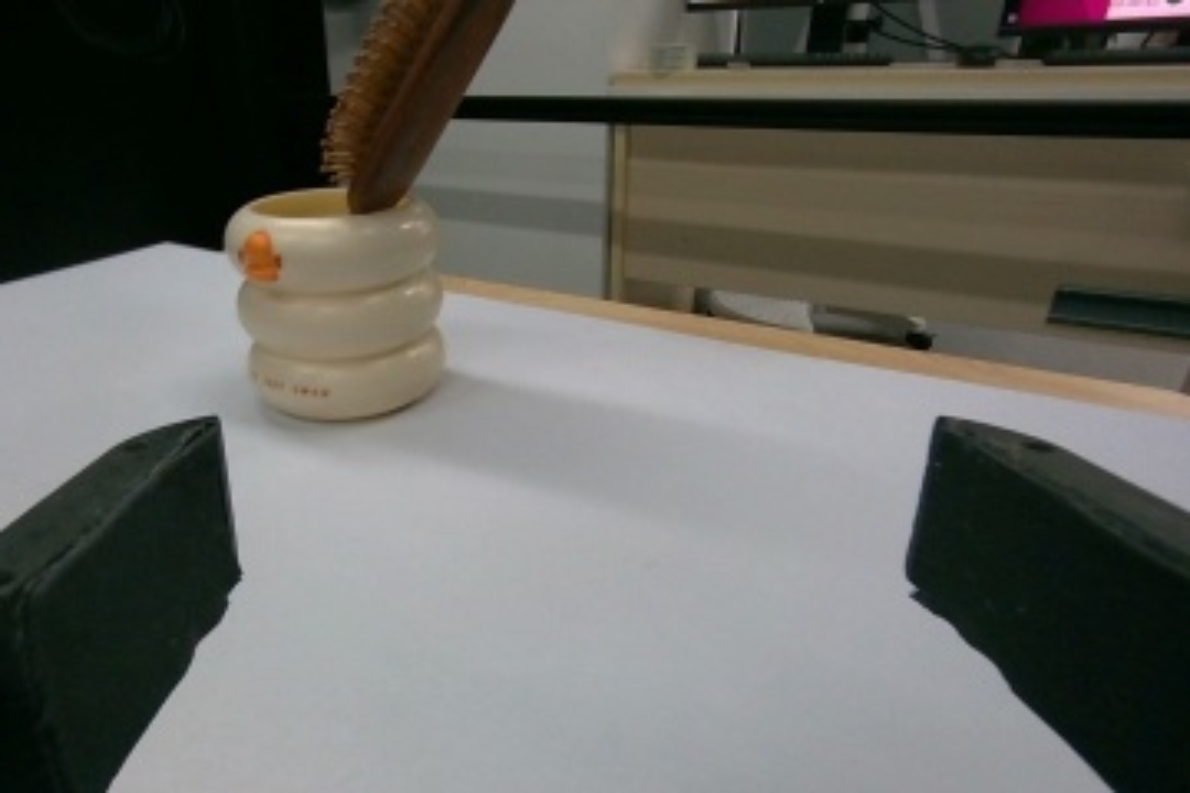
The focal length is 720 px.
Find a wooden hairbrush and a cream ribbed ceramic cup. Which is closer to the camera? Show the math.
Wooden hairbrush: at (431, 37), depth: about 27.6 cm
Cream ribbed ceramic cup: at (342, 289), depth: about 32.4 cm
Depths: 27.6 < 32.4
Closer: wooden hairbrush
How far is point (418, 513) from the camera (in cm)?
28.4
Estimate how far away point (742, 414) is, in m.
0.353
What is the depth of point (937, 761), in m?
0.179
